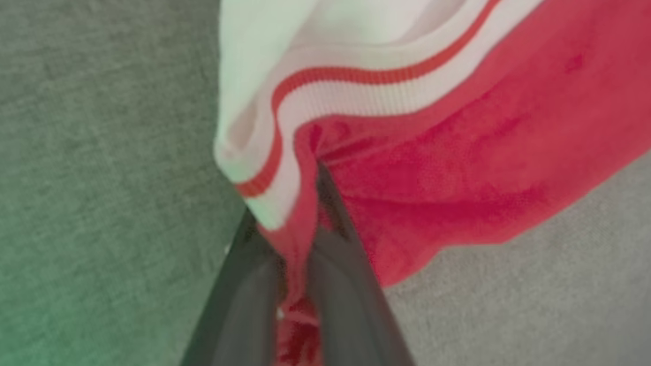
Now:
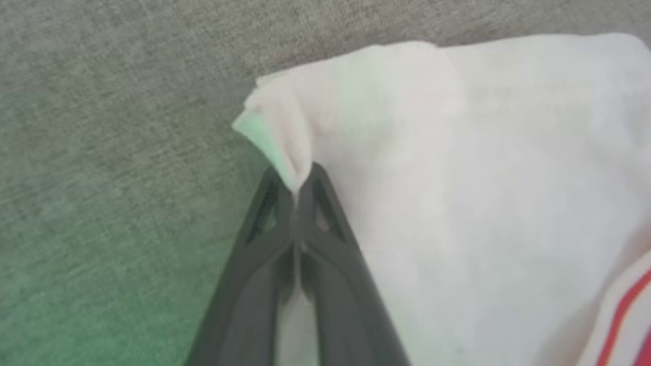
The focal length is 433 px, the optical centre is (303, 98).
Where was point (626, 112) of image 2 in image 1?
out of view
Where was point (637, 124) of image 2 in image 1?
out of view
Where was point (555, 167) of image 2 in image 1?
out of view
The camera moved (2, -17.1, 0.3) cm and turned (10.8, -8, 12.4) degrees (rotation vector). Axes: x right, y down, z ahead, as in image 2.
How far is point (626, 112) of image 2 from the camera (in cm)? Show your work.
In image 1: out of view, so can't triangulate
Depth ≈ 13.0 cm
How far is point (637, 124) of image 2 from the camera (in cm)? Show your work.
In image 1: out of view, so can't triangulate
Depth ≈ 13.0 cm
